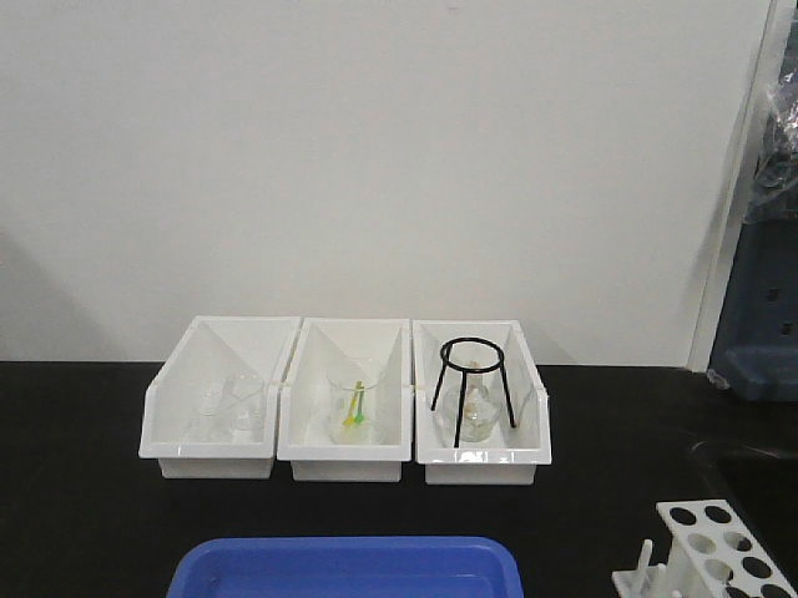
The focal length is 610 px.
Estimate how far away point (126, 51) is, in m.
0.809
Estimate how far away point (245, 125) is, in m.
0.843
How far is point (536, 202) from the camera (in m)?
0.878
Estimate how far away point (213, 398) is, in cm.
89.4
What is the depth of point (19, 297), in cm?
95.1
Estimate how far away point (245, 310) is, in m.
0.950
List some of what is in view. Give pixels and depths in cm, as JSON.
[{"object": "small glass beaker", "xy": [222, 405], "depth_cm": 87.5}, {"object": "green plastic spatula", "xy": [359, 417], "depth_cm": 83.0}, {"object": "glass beaker with spatulas", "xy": [353, 415], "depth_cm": 81.9}, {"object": "yellow plastic spatula", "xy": [350, 419], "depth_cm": 82.3}, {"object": "blue pegboard drying rack", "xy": [754, 356], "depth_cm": 92.1}, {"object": "clear plastic bag", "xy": [766, 202], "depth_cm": 78.2}]
